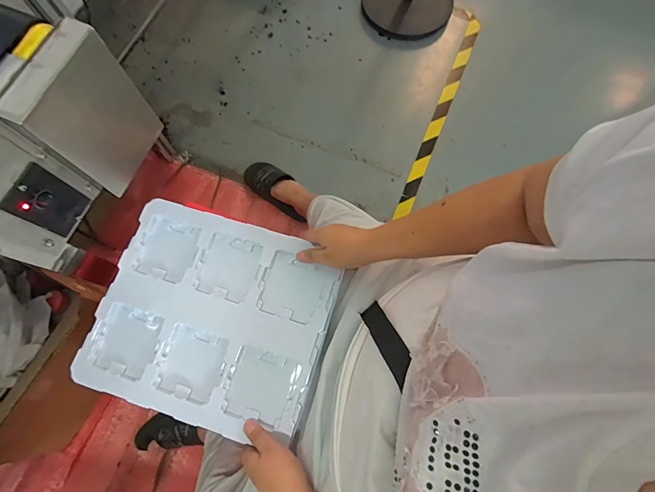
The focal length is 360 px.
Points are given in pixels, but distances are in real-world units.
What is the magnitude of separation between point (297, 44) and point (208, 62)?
0.325 meters

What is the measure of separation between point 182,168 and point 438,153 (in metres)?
0.837

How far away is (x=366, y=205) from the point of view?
1.132 metres

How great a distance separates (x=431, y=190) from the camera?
3.807ft

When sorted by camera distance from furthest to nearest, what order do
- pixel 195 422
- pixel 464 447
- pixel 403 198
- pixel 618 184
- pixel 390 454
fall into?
pixel 403 198 > pixel 195 422 > pixel 390 454 > pixel 464 447 > pixel 618 184

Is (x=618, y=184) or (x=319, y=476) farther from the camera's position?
(x=319, y=476)

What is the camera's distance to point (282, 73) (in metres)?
1.265

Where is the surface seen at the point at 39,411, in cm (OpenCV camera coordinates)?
(-62.6, 35.8, 77.9)

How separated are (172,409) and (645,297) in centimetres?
51.0

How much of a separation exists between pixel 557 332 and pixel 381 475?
203mm

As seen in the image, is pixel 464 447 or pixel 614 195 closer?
pixel 614 195

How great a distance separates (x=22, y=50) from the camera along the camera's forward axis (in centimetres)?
34.8

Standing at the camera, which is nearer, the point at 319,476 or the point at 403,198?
the point at 319,476

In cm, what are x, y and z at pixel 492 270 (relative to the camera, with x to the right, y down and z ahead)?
(10.7, 1.6, 23.1)

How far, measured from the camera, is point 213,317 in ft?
1.662

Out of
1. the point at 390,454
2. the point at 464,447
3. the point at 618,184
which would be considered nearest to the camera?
the point at 618,184

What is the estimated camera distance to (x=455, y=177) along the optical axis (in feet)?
3.895

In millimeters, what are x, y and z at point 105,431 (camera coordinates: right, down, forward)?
(-564, 470, 910)

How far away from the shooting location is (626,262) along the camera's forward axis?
153 mm

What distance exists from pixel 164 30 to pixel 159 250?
1133 millimetres

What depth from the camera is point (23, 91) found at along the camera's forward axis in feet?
1.095

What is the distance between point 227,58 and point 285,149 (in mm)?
445

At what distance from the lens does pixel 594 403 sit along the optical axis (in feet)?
0.500
